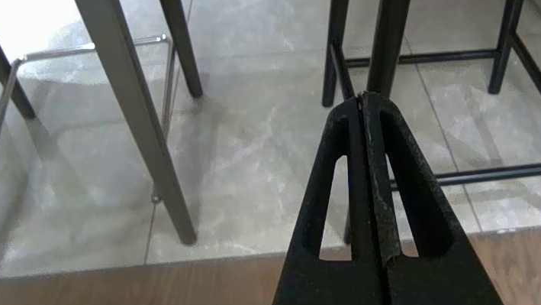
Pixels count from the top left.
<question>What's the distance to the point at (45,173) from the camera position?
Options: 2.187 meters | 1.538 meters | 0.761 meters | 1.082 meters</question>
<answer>1.082 meters</answer>
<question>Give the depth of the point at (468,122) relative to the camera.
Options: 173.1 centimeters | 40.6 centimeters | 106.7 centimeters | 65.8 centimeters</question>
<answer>106.7 centimeters</answer>
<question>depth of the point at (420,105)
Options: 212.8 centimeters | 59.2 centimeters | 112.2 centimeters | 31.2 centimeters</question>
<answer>112.2 centimeters</answer>
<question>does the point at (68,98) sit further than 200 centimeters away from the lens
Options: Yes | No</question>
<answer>No</answer>
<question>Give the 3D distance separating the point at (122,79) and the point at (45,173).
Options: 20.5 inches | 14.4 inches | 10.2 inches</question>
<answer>20.5 inches</answer>
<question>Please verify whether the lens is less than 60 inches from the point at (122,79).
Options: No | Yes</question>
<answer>Yes</answer>
